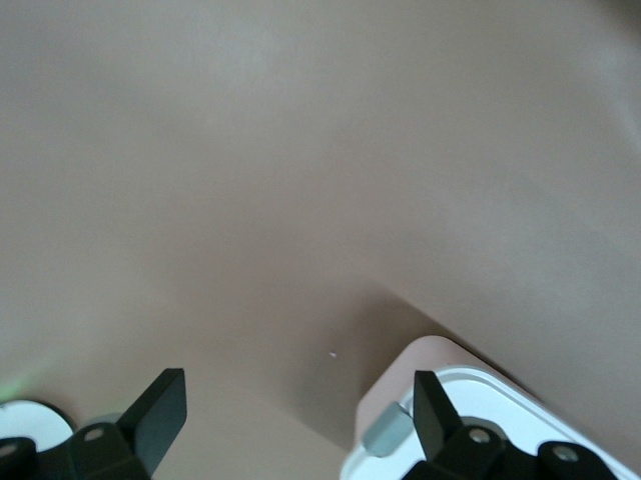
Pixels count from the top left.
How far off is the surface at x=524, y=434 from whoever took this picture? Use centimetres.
Approx. 43 cm.
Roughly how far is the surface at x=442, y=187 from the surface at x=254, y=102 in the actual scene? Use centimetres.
Approx. 27 cm.
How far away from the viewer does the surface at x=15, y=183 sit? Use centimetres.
Approx. 53 cm.
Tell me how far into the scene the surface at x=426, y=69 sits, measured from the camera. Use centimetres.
Approx. 48 cm.
